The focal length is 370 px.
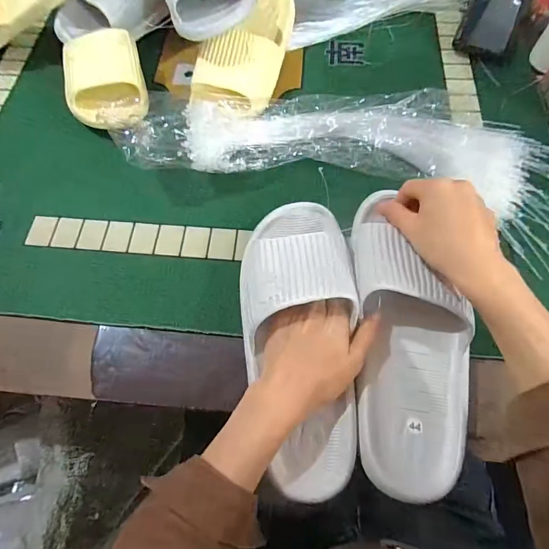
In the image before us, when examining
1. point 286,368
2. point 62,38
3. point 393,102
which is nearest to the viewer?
point 286,368

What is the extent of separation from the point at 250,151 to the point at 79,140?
1.216 feet

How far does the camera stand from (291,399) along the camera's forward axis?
0.31 m

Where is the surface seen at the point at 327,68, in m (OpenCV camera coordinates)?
(0.077, -0.304, 0.539)

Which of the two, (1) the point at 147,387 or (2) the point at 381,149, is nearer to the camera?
(1) the point at 147,387

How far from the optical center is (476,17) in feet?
1.84

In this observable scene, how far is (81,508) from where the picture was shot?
0.49 metres

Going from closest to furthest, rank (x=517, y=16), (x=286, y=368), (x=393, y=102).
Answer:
(x=286, y=368) → (x=393, y=102) → (x=517, y=16)

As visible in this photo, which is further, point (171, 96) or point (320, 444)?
point (171, 96)

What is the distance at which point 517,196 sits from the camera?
416mm

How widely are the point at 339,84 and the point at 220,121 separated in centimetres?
20.6

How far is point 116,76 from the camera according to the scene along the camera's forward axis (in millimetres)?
475

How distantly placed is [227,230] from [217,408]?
19.3cm

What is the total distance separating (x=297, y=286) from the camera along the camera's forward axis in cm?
33.4

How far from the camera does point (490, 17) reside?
0.56 m

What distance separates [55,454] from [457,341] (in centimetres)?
51.6

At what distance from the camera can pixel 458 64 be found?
0.54 meters

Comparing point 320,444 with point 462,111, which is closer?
point 320,444

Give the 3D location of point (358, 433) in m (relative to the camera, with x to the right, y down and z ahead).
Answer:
(0.074, 0.140, 0.338)

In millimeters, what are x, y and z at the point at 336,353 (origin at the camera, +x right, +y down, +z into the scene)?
(54, 68, 327)

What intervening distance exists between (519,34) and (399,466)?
0.62 meters

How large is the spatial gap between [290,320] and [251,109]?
0.978 ft

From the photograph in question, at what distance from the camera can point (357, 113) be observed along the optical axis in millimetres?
453
